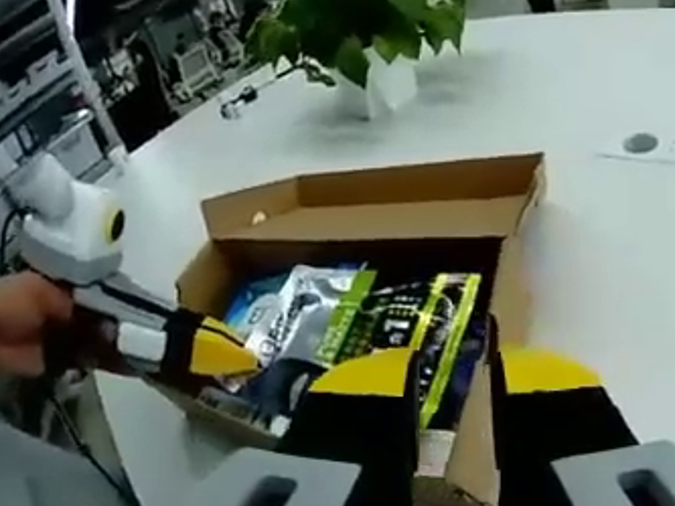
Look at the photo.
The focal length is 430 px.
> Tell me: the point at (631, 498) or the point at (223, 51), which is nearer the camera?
The point at (631, 498)
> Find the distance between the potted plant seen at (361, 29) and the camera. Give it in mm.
About 571 mm
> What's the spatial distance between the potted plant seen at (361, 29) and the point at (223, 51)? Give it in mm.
About 5198 mm
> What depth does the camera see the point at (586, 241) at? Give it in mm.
About 315 mm
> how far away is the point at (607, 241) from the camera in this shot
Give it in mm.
About 302 mm
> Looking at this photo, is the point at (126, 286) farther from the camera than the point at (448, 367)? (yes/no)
Yes
